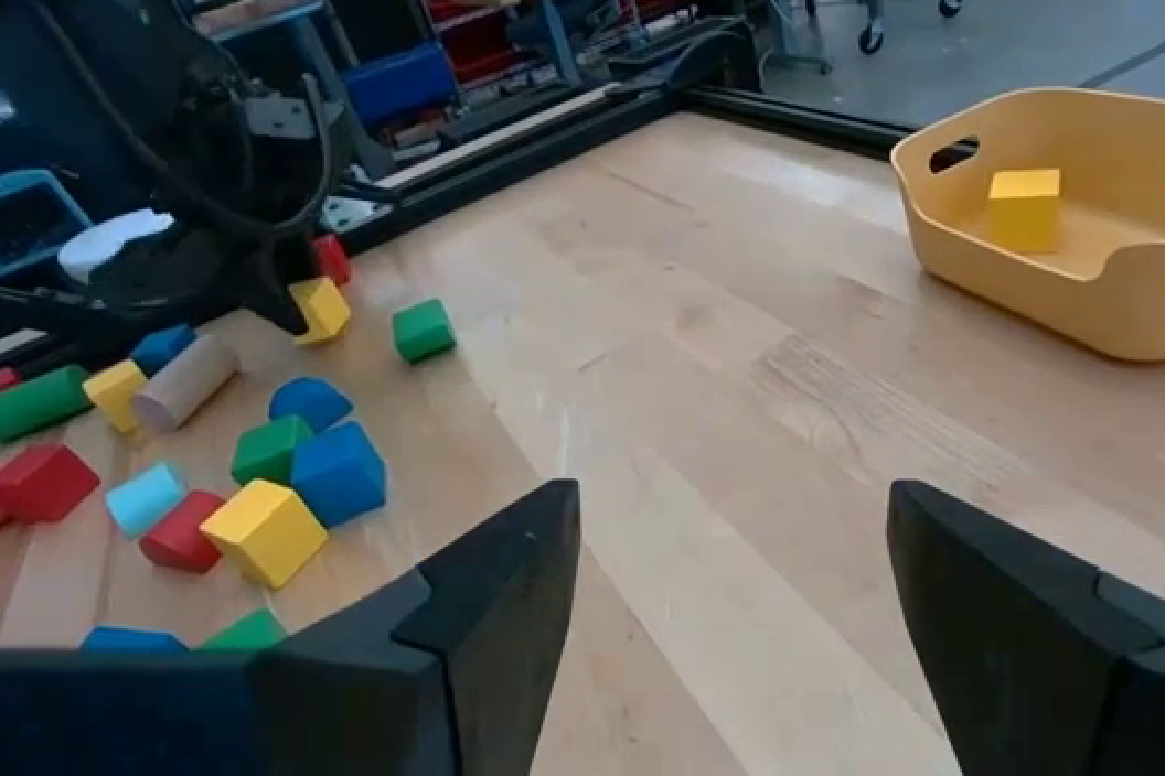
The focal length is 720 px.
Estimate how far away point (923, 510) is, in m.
0.09
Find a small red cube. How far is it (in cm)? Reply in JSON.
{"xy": [3, 380], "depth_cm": 47.5}
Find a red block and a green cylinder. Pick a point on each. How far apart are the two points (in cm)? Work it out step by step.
Red block: at (40, 486), depth ≈ 37.1 cm
Green cylinder: at (47, 400), depth ≈ 45.5 cm
Offset in the image plane ≈ 8.2 cm
Depth offset = 45.5 - 37.1 = 8.4 cm
Straight-line distance = sqrt(offset in the image plane^2 + depth offset^2) = sqrt(8.2^2 + 8.4^2) = 11.7 cm
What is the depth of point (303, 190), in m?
0.39
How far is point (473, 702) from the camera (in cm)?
6.6
